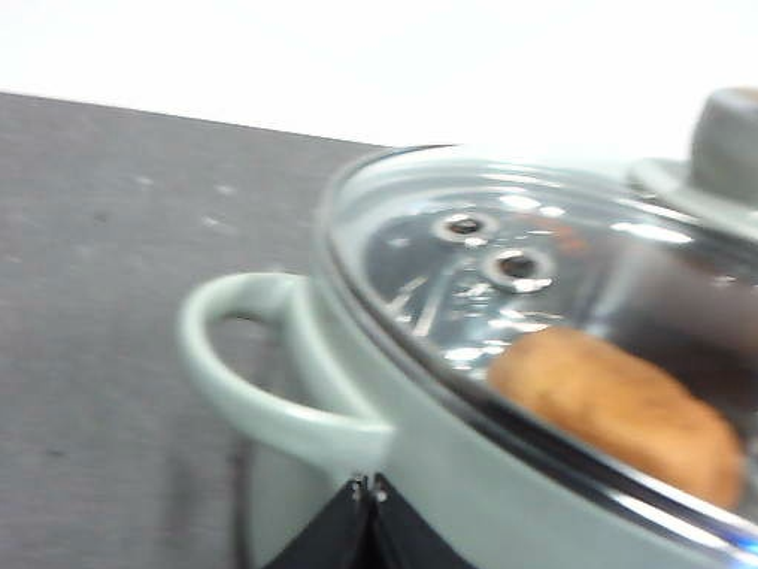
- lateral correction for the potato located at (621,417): 8 centimetres to the right
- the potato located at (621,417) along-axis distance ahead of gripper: 8 centimetres
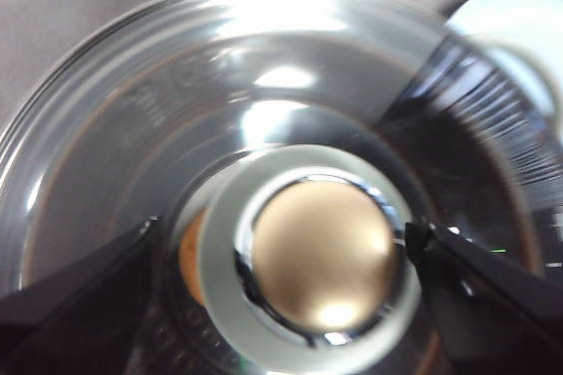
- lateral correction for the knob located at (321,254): 1 centimetre to the right
